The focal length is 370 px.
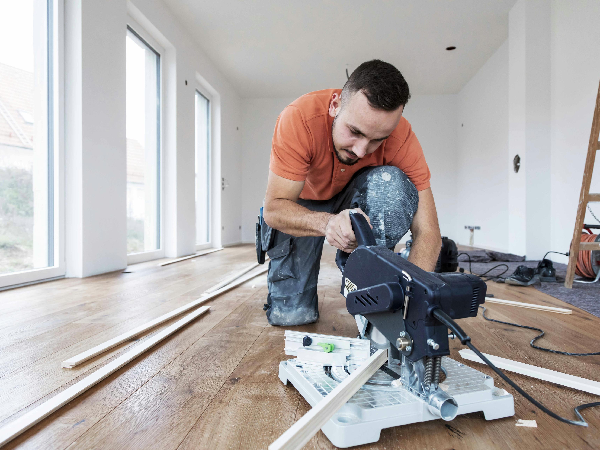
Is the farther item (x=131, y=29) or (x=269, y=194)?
(x=131, y=29)

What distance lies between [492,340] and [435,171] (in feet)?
22.0

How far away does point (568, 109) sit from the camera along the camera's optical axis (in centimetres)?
370

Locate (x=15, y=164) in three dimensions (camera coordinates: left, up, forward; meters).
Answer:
(1.85, 0.39, 2.45)

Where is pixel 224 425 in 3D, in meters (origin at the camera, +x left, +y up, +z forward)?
(0.16, -0.42, 0.78)

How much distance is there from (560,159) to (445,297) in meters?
4.17

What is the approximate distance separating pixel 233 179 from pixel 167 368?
6.31 meters

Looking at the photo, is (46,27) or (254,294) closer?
(254,294)

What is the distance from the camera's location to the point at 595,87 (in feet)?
10.6

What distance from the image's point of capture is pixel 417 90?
724 centimetres

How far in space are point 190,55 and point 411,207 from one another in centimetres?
466

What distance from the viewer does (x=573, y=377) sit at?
958 mm

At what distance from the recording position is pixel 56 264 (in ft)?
9.01

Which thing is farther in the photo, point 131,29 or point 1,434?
point 131,29

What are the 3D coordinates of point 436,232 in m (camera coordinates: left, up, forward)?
(-0.50, -0.03, 1.35)

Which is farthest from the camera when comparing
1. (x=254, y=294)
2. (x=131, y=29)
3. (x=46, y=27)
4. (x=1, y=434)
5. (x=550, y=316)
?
(x=131, y=29)

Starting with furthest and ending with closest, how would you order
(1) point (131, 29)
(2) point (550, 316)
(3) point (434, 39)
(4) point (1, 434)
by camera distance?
(3) point (434, 39) → (1) point (131, 29) → (2) point (550, 316) → (4) point (1, 434)

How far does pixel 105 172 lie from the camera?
3.06 meters

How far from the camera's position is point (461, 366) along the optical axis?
892 millimetres

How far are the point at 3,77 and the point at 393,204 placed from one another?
8.41ft

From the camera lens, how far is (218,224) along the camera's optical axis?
20.5 feet

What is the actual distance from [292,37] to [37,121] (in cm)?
356

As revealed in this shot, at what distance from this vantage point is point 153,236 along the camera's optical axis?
4.31m
